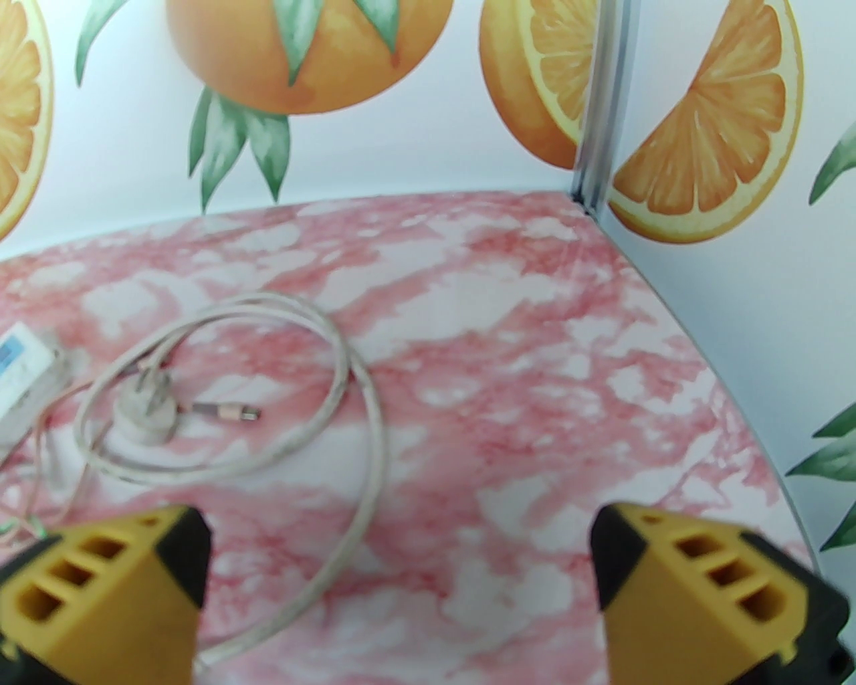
**How far must the end effector move forward until its tips are level with the power strip?
1: 116 millimeters
2: 240 millimeters**
1

**What side-to-side motion aligns the claw with the power strip?
1: 237 millimeters left
2: 237 millimeters right**
1

